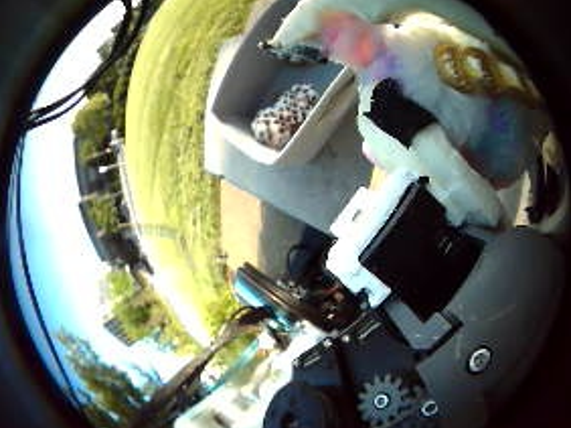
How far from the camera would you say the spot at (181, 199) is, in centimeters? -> 226.1 cm.
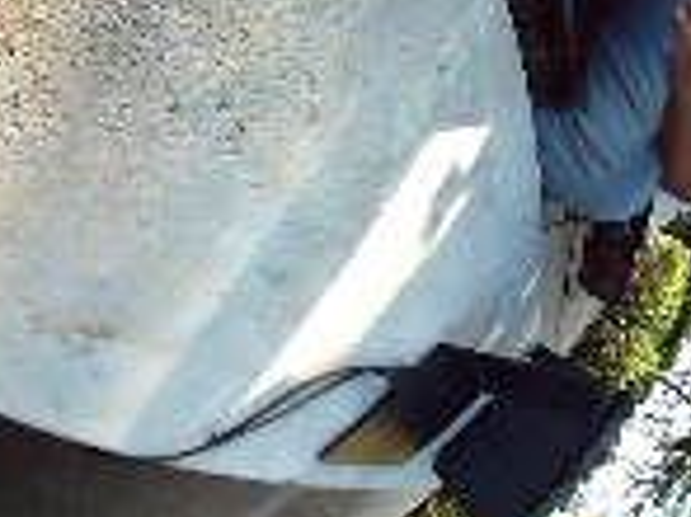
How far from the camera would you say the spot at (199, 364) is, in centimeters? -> 27.4 cm.
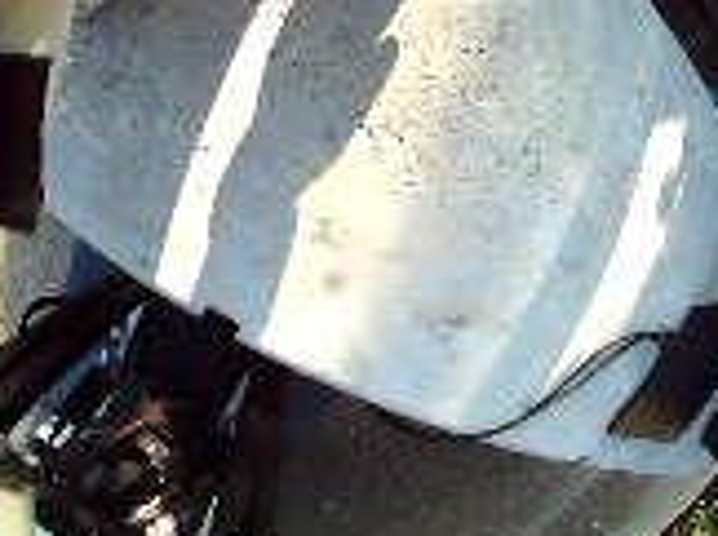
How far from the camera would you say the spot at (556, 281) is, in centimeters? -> 32.9 cm.
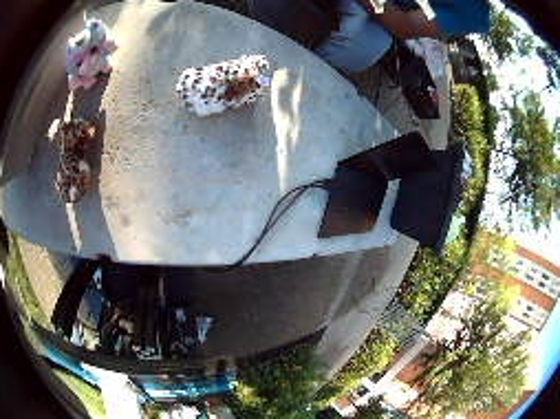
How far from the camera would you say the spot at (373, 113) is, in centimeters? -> 49.9 cm.
